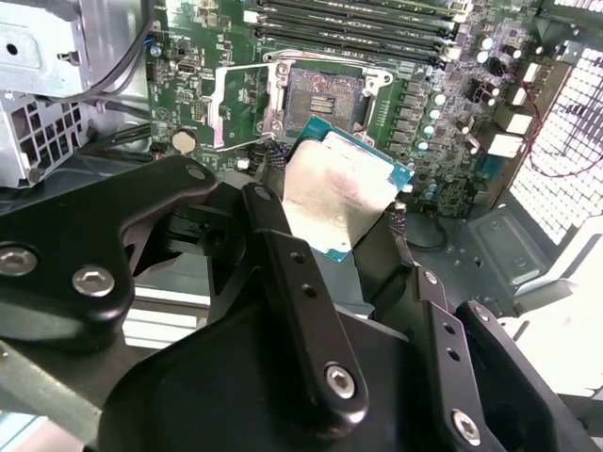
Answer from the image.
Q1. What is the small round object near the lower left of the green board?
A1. A coin cell battery

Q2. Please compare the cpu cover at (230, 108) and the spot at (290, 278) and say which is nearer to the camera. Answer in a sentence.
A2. Measured from the camera, the closer of the cpu cover at (230, 108) and the spot at (290, 278) is the spot at (290, 278).

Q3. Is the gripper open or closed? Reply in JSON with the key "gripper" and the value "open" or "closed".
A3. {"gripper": "closed"}

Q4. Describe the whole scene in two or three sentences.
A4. A black robotic gripper holds a computer processor chip with a metal top and teal edges inside an opened computer case. Behind it is a green circuit board with a processor socket and a row of long memory slots above it. Metal case parts and cables are visible around the sides.

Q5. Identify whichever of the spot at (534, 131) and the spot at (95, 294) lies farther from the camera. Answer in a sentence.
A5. As for the spot at (534, 131) and the spot at (95, 294), the farther away is the spot at (534, 131).

